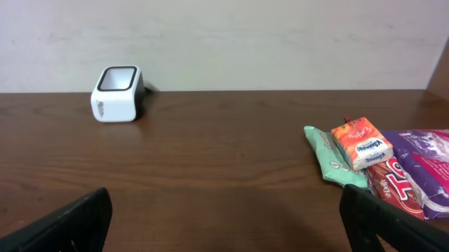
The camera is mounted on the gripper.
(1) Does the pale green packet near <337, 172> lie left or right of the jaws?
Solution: right
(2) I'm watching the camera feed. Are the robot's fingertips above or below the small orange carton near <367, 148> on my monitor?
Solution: below
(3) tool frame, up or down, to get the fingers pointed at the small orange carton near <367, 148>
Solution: down
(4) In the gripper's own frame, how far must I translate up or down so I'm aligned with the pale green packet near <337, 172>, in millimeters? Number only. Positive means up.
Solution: -118
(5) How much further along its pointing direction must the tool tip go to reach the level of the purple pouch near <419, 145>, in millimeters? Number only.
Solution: 202
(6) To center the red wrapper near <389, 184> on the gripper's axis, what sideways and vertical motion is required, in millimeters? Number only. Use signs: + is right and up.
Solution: [207, -113]
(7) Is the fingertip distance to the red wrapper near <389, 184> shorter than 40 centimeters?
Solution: yes
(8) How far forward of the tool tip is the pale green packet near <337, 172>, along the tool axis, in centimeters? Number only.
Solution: 18.5
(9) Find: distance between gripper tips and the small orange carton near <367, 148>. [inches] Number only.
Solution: 11.3
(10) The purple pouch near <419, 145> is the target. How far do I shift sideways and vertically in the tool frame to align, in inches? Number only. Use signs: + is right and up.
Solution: [10.7, -3.3]
